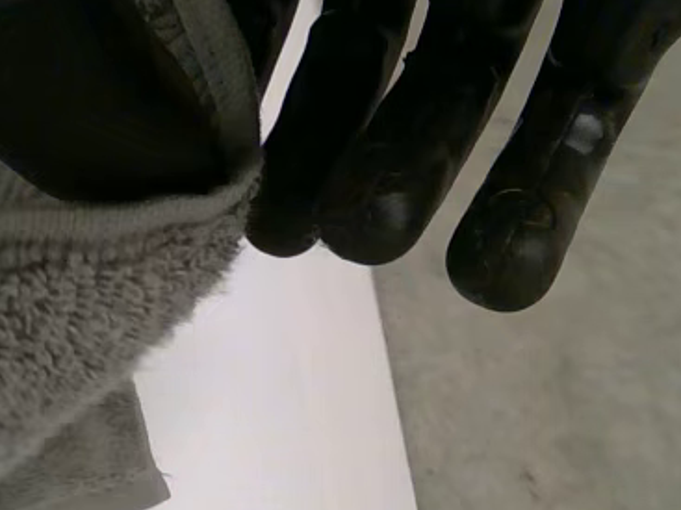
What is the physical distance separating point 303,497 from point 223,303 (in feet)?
0.526

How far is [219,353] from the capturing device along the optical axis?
509 millimetres

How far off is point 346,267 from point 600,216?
220 millimetres

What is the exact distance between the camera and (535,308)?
65.0 cm

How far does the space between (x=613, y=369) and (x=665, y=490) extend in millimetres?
103

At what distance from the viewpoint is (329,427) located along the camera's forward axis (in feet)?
1.957

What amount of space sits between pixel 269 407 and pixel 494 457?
0.233m

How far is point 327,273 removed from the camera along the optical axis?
0.648 metres

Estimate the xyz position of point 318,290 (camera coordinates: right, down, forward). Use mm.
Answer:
(-20, 31, 630)

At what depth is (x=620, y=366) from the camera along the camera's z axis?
2.020 ft

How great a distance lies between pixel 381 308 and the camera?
714mm

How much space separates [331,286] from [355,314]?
0.042 metres

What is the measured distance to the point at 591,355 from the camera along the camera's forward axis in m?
0.627

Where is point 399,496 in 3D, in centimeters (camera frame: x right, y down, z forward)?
(5.4, 22.1, 66.1)

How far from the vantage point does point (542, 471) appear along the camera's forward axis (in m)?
0.638

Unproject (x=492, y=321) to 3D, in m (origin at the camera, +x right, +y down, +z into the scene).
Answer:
(0.135, 0.061, 0.666)

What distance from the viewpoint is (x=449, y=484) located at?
67.3 centimetres

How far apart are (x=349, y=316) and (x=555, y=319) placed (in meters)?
0.177
